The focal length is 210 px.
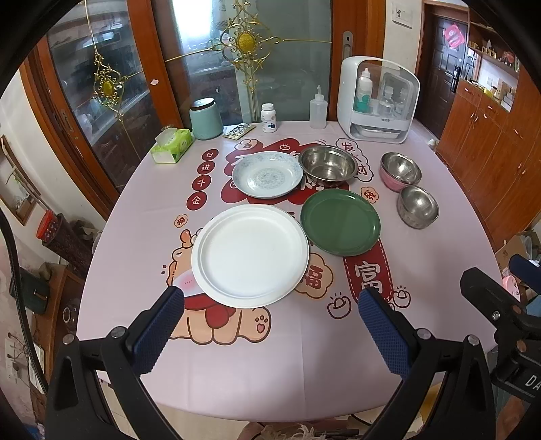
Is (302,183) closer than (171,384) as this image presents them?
No

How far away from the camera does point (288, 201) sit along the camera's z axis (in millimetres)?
481

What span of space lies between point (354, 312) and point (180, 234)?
39.9 cm

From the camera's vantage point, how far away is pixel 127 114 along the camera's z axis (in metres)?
0.676

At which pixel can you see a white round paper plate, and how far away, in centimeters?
[250,250], 41.1 centimeters

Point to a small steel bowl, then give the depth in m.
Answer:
(417, 206), 0.406 m

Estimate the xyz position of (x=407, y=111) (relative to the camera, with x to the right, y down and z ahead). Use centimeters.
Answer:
(46.9, -39.9, 50.2)

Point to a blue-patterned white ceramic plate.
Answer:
[266, 174]

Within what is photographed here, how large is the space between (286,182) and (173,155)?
0.380m

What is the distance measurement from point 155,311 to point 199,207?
1.430ft

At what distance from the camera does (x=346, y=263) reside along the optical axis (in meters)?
0.380

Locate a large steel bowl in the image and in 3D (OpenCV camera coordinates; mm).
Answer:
(327, 164), at (157, -177, 532)

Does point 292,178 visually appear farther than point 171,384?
Yes

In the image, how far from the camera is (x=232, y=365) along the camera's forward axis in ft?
0.942

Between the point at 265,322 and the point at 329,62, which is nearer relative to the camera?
the point at 265,322

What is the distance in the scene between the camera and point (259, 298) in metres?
0.335

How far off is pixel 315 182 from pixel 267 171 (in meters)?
0.128

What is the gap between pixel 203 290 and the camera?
348 millimetres

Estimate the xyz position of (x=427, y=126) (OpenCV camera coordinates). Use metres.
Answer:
(2.370, -1.546, 2.138)

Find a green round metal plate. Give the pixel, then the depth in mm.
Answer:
(339, 222), 424 mm

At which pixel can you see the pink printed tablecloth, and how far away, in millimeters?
[135,216], 493 millimeters

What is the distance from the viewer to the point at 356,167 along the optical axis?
46.5cm

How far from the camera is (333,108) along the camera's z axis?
68.5 centimetres
